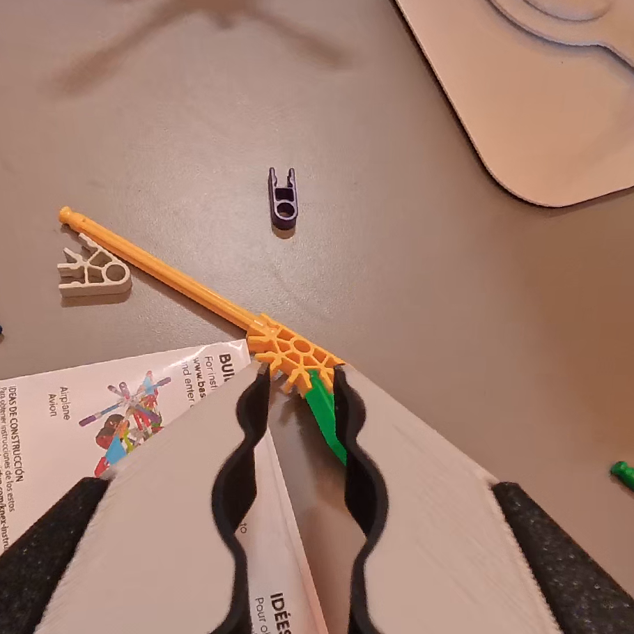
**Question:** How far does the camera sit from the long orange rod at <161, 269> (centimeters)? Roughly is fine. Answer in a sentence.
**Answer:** The camera is separated from the long orange rod at <161, 269> by 20 cm.

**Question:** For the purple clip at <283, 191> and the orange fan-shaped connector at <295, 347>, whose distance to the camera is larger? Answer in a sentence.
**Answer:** Of the two, the purple clip at <283, 191> and the orange fan-shaped connector at <295, 347>, the farther is the purple clip.

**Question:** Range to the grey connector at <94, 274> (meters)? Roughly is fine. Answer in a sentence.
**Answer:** Along the camera's viewing axis, the grey connector at <94, 274> is 0.20 m out.

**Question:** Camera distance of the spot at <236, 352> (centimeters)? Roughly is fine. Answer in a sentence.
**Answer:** The z-distance from the camera to the spot at <236, 352> is 19 cm.

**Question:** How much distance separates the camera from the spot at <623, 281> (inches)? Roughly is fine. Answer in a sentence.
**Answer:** Seen from the camera, the spot at <623, 281> lies at a depth of 10 in.

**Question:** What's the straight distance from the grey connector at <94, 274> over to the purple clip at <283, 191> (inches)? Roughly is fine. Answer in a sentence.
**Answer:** A string stretched from the grey connector at <94, 274> to the purple clip at <283, 191> would measure 3 in.

